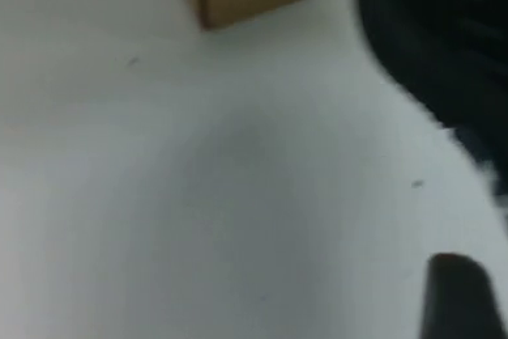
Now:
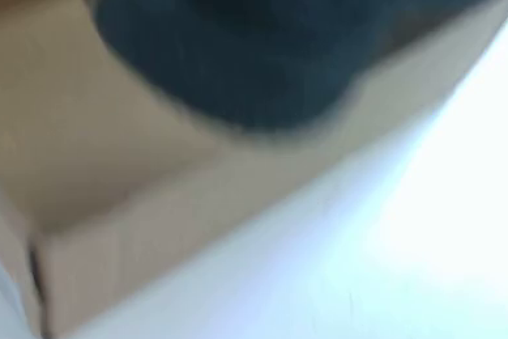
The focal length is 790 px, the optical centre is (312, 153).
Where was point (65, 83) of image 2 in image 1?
out of view
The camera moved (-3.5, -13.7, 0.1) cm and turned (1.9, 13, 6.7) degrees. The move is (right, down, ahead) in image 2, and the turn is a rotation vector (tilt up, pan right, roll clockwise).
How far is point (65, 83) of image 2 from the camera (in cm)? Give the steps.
Same point in image 1: out of view, so can't triangulate
Depth ≈ 47.6 cm
